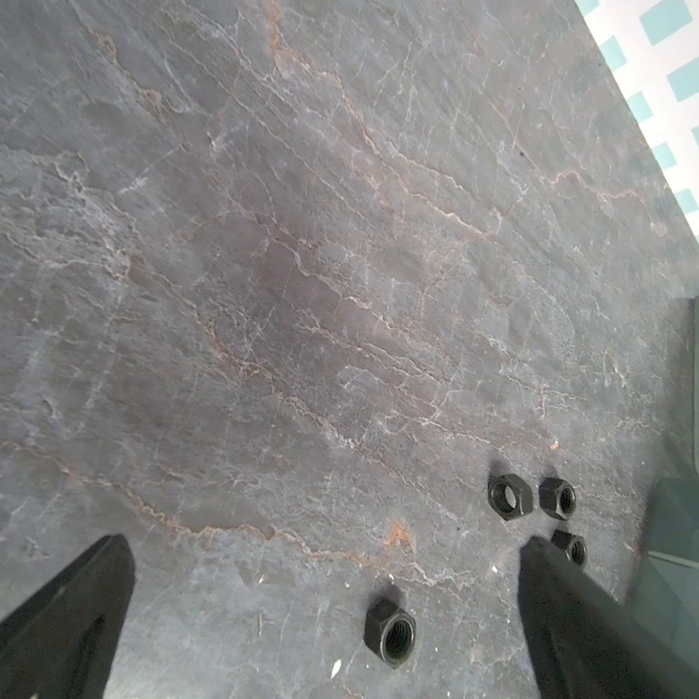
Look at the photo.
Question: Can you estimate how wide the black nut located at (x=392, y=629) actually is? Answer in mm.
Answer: 25mm.

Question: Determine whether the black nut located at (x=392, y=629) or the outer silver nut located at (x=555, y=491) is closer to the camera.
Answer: The black nut.

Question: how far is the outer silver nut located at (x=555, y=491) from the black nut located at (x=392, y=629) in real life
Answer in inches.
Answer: 5.3in.

